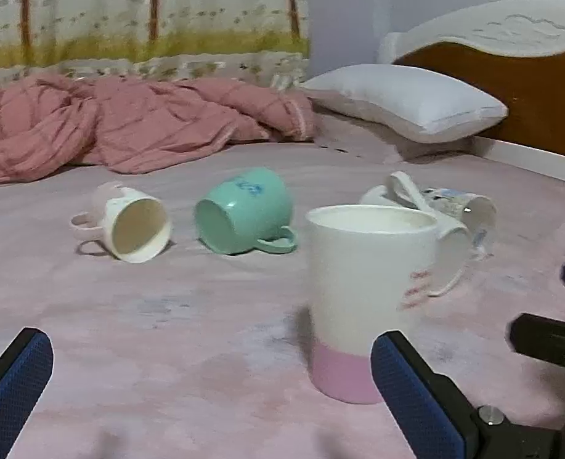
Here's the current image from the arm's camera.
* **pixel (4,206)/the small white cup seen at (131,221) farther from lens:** Pixel (4,206)
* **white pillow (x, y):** (408,101)
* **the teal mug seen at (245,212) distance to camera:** 16.3 in
